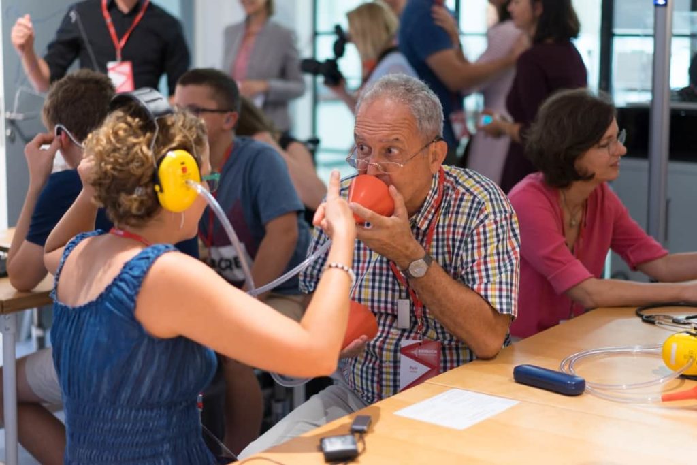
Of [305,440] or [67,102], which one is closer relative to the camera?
[305,440]

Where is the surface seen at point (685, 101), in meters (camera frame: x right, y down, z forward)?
(1.34, -0.52, 3.66)

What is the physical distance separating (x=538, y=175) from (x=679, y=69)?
105 cm

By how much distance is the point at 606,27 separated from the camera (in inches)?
182

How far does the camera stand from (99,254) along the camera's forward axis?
1699 millimetres

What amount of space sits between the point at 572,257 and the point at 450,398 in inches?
37.4

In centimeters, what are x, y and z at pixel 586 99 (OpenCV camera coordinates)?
(70, -39, 270)

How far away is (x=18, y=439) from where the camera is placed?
9.16ft

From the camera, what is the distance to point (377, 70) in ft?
14.0

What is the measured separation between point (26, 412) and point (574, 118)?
1.87 m

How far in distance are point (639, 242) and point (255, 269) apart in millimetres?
1270

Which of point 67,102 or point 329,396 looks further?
point 67,102

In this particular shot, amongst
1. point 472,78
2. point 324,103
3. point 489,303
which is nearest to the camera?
point 489,303

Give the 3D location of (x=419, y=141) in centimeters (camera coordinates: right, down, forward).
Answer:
(17, -22, 220)

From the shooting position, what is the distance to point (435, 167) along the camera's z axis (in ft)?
7.38

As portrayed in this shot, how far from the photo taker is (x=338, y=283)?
5.32 ft

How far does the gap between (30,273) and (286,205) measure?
0.90 metres

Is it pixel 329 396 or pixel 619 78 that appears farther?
pixel 619 78

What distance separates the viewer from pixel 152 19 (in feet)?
15.1

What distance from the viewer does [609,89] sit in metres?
4.64

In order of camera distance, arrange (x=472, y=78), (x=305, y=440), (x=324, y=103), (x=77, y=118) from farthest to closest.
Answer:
1. (x=324, y=103)
2. (x=472, y=78)
3. (x=77, y=118)
4. (x=305, y=440)

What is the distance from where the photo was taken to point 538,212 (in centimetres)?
262

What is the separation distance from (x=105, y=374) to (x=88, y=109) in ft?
4.36
